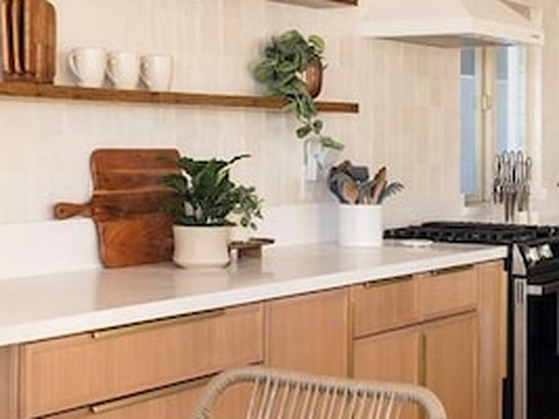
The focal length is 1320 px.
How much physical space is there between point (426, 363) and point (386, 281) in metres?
0.41

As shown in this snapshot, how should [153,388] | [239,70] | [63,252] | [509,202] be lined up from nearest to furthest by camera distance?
[153,388] → [63,252] → [239,70] → [509,202]

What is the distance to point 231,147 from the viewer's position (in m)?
4.50

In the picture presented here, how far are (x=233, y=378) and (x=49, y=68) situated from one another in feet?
5.38

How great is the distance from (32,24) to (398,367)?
164 cm

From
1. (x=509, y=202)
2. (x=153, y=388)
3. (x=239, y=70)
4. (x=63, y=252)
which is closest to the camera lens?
(x=153, y=388)

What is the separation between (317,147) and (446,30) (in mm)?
686

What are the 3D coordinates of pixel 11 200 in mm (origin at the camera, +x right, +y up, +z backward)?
(-741, 27, -3673)

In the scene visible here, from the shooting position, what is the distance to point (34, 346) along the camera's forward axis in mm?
2846

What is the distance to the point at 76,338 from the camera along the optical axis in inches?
116

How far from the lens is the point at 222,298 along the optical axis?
341 centimetres

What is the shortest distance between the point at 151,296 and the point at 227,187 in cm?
80

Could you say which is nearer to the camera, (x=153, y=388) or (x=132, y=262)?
(x=153, y=388)

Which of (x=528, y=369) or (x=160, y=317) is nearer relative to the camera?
(x=160, y=317)

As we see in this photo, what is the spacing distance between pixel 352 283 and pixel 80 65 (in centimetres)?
105

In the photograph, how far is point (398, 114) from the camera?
551cm

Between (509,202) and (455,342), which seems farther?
(509,202)

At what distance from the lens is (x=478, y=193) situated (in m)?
6.27

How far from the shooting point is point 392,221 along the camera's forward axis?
5.51 metres

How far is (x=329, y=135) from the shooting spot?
5039mm

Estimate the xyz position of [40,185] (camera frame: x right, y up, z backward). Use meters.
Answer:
(-0.68, 0.07, -3.76)

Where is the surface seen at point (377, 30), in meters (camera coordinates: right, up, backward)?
(0.39, 0.71, -5.19)

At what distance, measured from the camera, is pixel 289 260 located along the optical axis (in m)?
4.29
